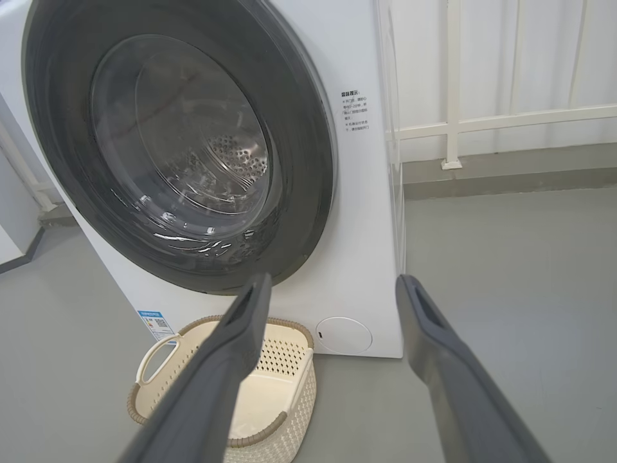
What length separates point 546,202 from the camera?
1.01m

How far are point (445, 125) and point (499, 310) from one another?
28.53 inches

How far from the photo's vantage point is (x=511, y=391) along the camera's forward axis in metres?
0.50

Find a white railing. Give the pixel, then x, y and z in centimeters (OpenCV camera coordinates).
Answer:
(556,116), at (86.2, -40.2, 103.5)

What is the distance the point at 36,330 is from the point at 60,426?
48.0 cm

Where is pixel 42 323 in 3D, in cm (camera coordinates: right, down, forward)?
(-83.9, 29.1, 100.1)

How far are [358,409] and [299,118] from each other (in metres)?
0.48

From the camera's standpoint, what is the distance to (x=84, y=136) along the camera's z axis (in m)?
0.50

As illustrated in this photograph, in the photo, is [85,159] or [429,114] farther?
[429,114]

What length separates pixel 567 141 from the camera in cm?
111.9

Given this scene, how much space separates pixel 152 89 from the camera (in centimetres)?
47.4

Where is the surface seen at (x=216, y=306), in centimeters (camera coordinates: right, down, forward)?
(-18.1, 14.9, 63.2)

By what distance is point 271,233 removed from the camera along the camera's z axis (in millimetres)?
467

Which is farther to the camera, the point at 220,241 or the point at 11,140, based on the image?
the point at 11,140

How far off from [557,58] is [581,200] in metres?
0.47

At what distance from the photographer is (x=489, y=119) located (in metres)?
1.09

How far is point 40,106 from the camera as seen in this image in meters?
0.46

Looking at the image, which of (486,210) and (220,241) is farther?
(486,210)
